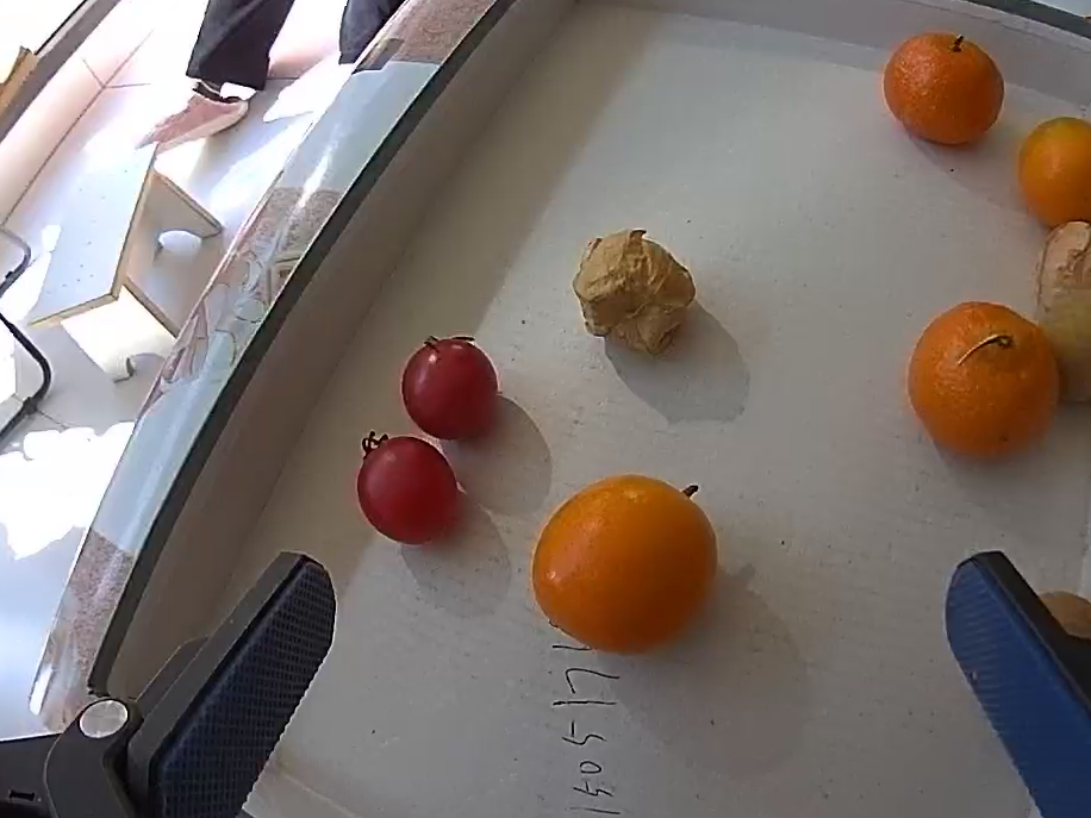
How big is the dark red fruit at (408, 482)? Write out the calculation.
Actual size ≈ 2.3 cm
Endpoints: (404, 542), (412, 437)
Size in pixels = √((412 - 404)² + (542 - 437)²) = 105 px
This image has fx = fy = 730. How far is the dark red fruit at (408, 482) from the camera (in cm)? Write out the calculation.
Distance from the camera = focal length · actual size / size in pixels = 730 · 2.3 / 105 = 16.0 cm
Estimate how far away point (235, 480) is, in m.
0.16
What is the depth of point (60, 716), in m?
0.14
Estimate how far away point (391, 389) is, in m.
0.19
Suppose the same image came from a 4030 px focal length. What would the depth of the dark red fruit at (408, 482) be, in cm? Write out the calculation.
Distance from the camera = focal length · actual size / size in pixels = 4030 · 2.3 / 105 = 88.3 cm
